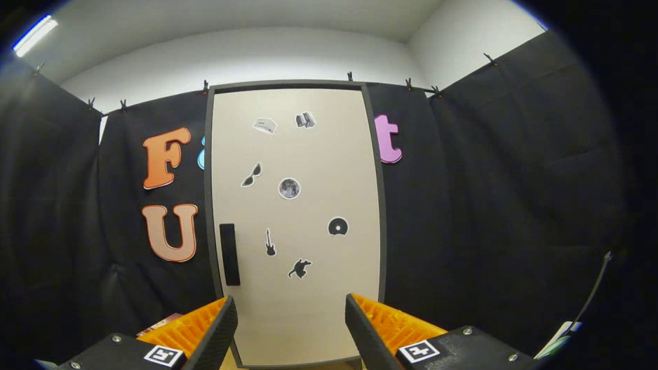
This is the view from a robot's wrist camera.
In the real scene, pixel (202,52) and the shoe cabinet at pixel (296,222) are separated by 161.3 centimeters, point to point.
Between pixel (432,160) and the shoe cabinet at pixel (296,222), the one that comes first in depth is the shoe cabinet at pixel (296,222).
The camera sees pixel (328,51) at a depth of 146.6 centimeters.
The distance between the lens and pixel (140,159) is 83.2 centimeters.
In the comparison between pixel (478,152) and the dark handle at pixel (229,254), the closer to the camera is the dark handle at pixel (229,254).
